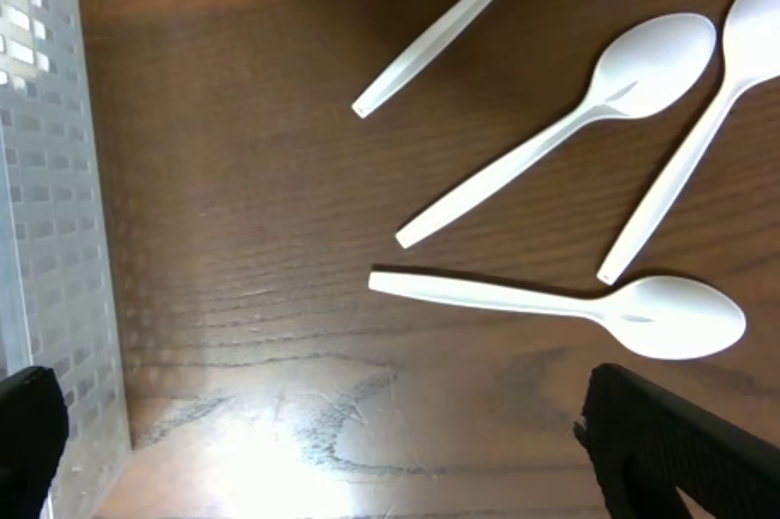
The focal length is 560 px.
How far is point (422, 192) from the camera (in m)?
0.257
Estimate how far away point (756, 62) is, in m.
0.240
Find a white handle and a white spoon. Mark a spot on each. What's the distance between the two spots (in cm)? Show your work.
White handle: at (664, 192), depth ~ 24.6 cm
White spoon: at (777, 12), depth ~ 23.8 cm
Difference in the image plane ~ 8.9 cm
Depth difference = 24.6 - 23.8 = 0.8 cm
Total distance = sqrt(difference in the image plane**2 + depth difference**2) = sqrt(8.9**2 + 0.8**2) = 8.9 cm
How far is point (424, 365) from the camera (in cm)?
26.0
